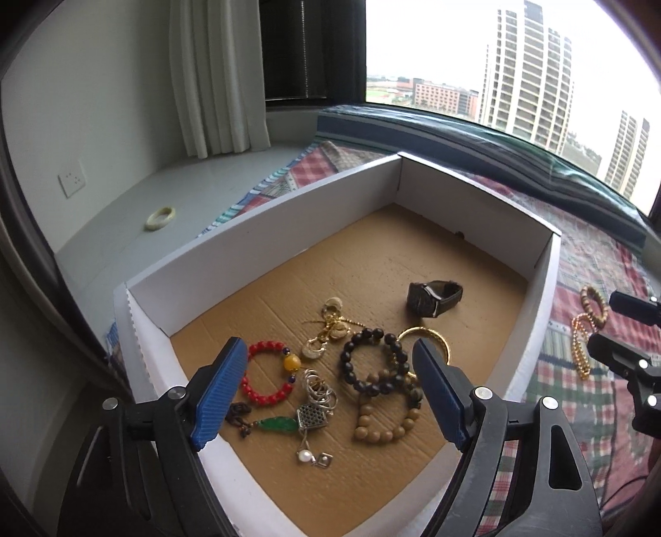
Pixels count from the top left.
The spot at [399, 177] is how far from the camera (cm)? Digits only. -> 43
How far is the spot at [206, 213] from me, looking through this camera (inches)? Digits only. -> 19
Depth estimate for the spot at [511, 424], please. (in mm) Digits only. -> 56
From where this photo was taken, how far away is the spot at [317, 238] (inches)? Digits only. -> 15
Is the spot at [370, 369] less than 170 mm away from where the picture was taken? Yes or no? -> no
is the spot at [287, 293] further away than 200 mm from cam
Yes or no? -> yes
